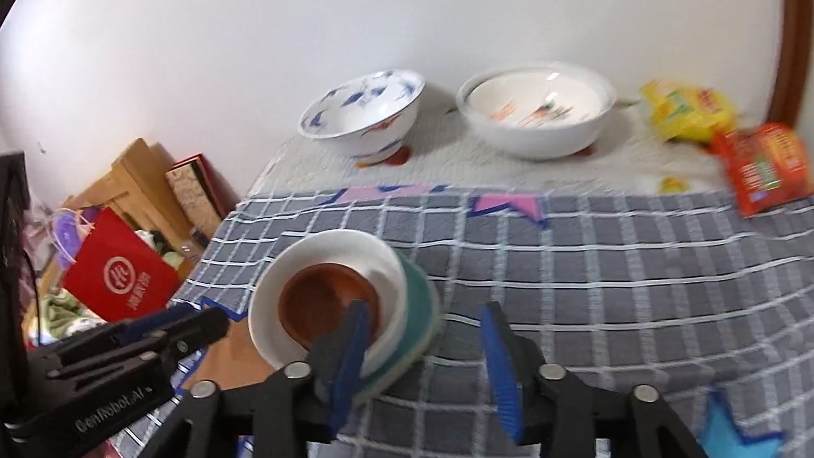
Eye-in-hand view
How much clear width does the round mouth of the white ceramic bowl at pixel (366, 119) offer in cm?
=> 17 centimeters
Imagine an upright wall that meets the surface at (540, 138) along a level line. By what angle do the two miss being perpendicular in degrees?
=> 75 degrees
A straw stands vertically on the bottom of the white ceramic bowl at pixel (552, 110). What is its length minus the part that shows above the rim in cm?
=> 6 centimeters
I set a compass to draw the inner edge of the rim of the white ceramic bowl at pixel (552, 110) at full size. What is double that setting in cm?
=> 19 centimeters
